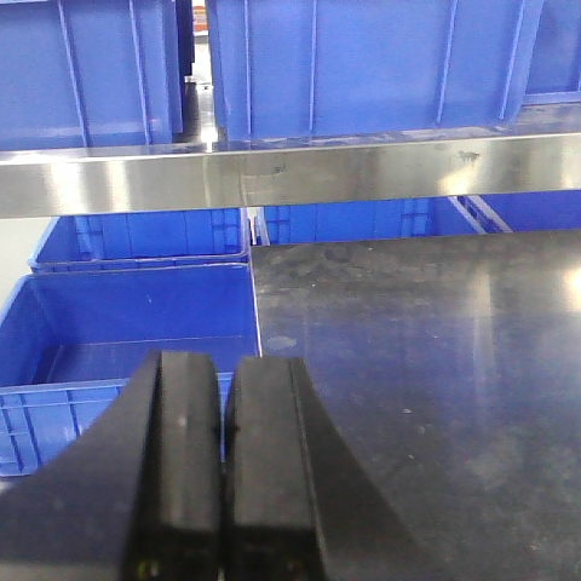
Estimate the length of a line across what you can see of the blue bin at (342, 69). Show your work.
Real span ~ 31.9 cm
Opposite edges: (213, 69), (528, 69)
Span in pixels = 528 - 213 = 315 px
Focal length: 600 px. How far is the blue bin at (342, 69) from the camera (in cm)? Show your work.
Distance from the camera = focal length * real span / span in pixels = 600 * 31.9 / 315 = 60.8 cm
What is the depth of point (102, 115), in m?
0.618
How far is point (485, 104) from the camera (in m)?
0.626
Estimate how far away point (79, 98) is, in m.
0.607
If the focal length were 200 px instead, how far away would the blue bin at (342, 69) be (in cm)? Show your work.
Distance from the camera = focal length * real span / span in pixels = 200 * 31.9 / 315 = 20.3 cm
